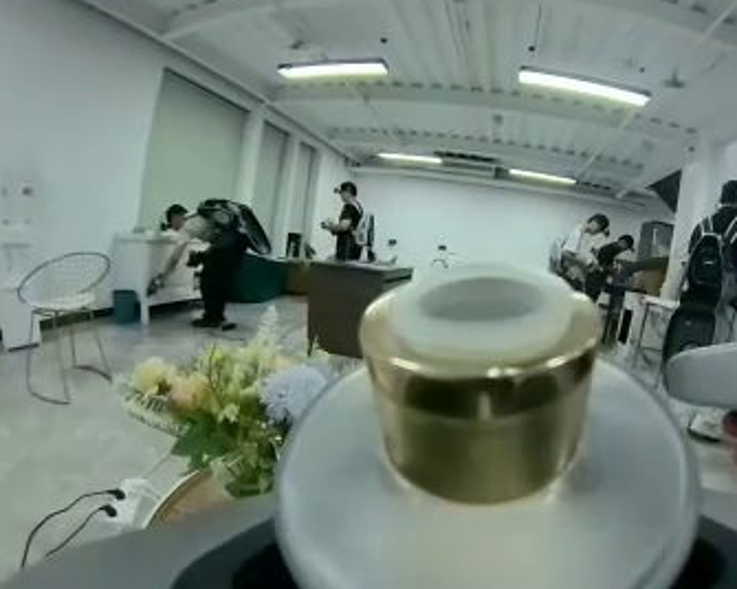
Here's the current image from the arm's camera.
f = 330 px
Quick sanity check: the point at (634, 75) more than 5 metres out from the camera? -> No
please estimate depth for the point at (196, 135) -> 3.74 metres
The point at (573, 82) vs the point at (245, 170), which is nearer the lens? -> The point at (573, 82)
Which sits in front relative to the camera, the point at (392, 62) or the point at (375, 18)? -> The point at (375, 18)
